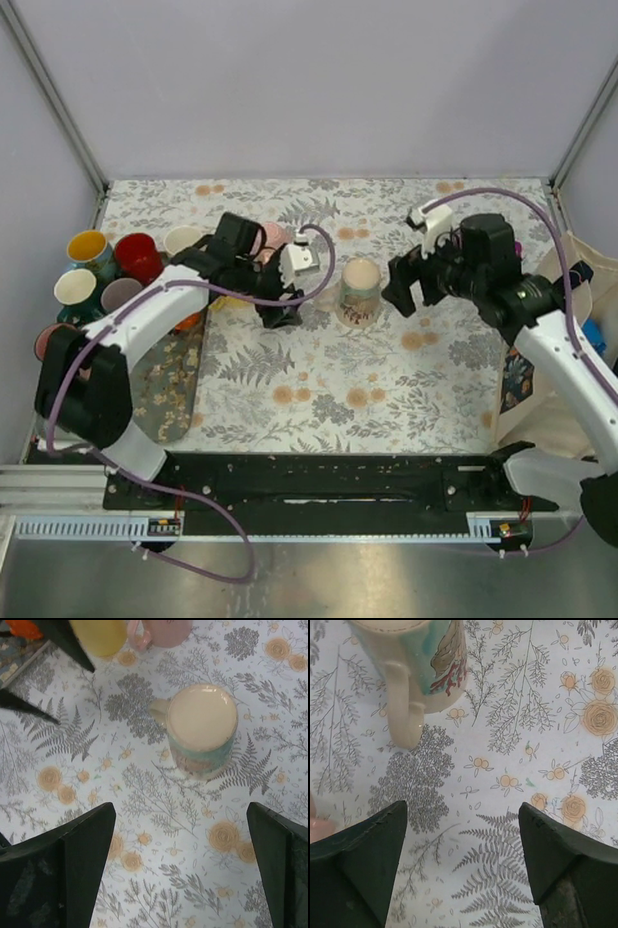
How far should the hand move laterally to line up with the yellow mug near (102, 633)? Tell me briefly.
From here, 11.9 cm to the left.
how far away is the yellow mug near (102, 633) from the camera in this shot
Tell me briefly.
Approximately 38.4 cm.
